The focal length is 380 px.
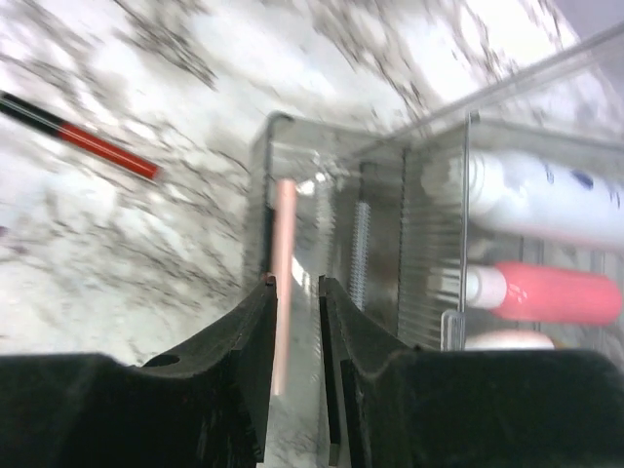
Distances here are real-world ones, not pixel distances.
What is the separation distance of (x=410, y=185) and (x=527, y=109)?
0.275 m

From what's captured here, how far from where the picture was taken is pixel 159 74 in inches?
10.67

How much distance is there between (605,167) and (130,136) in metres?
0.295

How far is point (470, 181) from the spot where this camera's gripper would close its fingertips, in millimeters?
94

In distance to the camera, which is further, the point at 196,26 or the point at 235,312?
the point at 196,26

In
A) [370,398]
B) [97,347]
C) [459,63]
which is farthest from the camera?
[459,63]

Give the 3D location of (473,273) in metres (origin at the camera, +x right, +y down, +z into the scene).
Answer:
(0.082, 0.019, 0.197)

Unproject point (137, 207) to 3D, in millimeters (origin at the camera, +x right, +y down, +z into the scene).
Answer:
(-124, -21, 266)

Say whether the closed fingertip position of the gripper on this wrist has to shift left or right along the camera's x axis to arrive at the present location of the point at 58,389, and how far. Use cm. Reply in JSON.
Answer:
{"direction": "left", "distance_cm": 1.6}

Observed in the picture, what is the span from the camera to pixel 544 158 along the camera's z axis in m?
0.195

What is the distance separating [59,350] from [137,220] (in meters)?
0.099

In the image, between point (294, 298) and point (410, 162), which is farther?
point (294, 298)

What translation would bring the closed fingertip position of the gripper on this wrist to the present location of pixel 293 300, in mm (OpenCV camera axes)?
(-11, 32, 157)

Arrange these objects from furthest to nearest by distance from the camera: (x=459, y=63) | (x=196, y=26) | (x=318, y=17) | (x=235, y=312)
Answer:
(x=459, y=63) → (x=318, y=17) → (x=196, y=26) → (x=235, y=312)

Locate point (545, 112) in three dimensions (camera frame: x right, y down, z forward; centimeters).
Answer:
(24.7, -13.3, 40.5)

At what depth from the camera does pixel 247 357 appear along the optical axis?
91 mm

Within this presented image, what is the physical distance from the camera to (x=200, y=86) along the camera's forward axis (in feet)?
0.921

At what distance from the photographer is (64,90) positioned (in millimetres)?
251

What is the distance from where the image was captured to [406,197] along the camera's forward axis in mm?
211

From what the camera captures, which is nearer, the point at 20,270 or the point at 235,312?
the point at 235,312

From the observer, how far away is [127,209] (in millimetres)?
264

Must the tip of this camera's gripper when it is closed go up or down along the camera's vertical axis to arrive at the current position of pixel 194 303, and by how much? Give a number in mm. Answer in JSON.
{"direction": "down", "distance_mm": 30}

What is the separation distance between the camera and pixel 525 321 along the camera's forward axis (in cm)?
21.1

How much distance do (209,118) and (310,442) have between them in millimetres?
268

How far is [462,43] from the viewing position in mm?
366

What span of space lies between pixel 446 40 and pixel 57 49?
0.321 meters

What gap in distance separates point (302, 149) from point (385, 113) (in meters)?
0.086
